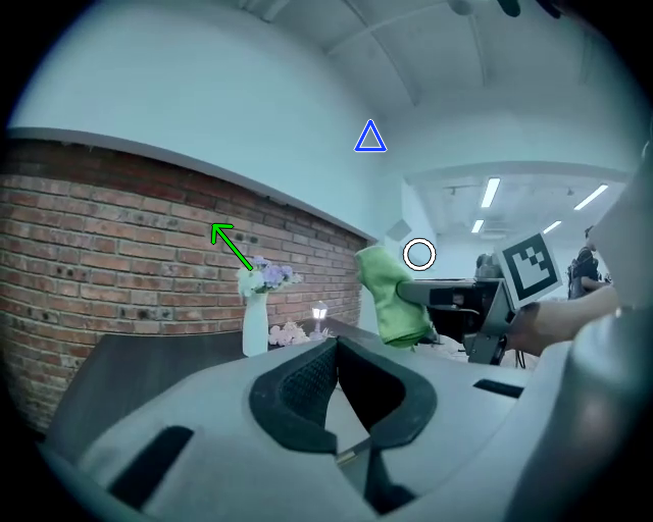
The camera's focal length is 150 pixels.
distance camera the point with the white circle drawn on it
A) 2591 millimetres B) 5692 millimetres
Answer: A
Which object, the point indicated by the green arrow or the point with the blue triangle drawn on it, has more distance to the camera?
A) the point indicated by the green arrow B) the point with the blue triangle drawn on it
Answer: B
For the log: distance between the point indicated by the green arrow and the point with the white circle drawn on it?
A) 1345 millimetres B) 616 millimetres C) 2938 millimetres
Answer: C
